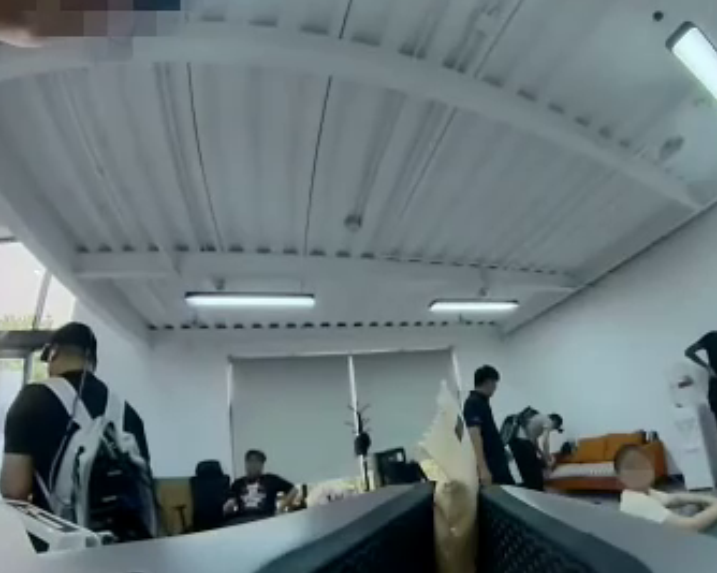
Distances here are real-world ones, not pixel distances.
How far does the spot at pixel <469, 104> sit from the spot at pixel <383, 342>? Tell me briefly. -> About 3.91 meters, straight-line.
How far does the spot at pixel <348, 164> sit from the spot at pixel <273, 505>? Tell me briefly. -> About 3.37 meters, straight-line.
How far does the spot at pixel <589, 473> sit from the spot at pixel <660, 267>? Tell me briefly. -> About 2.61 meters, straight-line.
Looking at this photo, would you say the spot at pixel <469, 104> is nearer to the camera than the spot at pixel <383, 342>? Return a boolean. -> True
Does the camera see the spot at pixel <660, 267> from a shorter distance than the spot at pixel <348, 164>? Return a boolean. -> False
Estimate the distance between the camera and the spot at pixel <224, 99>. Answer in a sentence. -> It's about 1.74 meters away.
depth of the spot at pixel <273, 505>
Tell me briefly. -> Roughly 3.11 meters from the viewpoint.
What's the z-distance of the spot at pixel <589, 473> from the camera? Answer in a sentence. -> The spot at pixel <589, 473> sits about 2.66 meters away.
